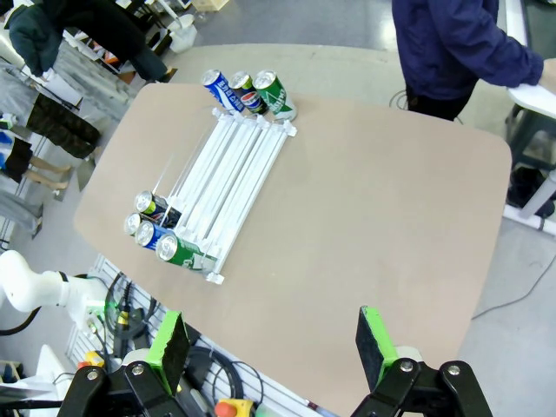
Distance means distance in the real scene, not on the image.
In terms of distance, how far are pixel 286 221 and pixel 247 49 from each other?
2.133 meters

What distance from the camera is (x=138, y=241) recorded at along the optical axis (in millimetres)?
584

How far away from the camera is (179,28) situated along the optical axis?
2.564 m

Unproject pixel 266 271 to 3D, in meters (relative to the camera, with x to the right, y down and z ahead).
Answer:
(-0.025, 0.106, 0.615)

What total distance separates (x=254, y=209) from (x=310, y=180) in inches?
5.30

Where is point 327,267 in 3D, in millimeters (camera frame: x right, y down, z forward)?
(90, 91, 569)

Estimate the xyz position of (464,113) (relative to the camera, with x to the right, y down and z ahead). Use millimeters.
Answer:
(1002, -563, 1440)

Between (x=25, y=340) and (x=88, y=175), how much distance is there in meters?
1.927

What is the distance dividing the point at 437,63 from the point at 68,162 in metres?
3.621

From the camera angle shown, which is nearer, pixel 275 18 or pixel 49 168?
pixel 275 18

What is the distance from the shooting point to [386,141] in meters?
0.601

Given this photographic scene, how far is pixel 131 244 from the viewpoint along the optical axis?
79.7 cm

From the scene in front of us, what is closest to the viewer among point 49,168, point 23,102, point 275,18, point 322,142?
point 322,142

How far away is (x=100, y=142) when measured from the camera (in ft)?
8.831

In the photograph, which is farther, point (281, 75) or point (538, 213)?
point (281, 75)

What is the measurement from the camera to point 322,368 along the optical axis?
512mm

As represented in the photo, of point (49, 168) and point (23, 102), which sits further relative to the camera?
point (49, 168)

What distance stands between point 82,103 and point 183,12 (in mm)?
1680

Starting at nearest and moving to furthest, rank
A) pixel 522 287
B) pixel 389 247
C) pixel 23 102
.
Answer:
pixel 389 247, pixel 522 287, pixel 23 102

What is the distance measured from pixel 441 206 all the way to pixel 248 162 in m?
0.422

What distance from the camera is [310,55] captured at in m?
1.975

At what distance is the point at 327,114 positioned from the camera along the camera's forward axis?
675 millimetres

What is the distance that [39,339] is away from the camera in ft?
7.425
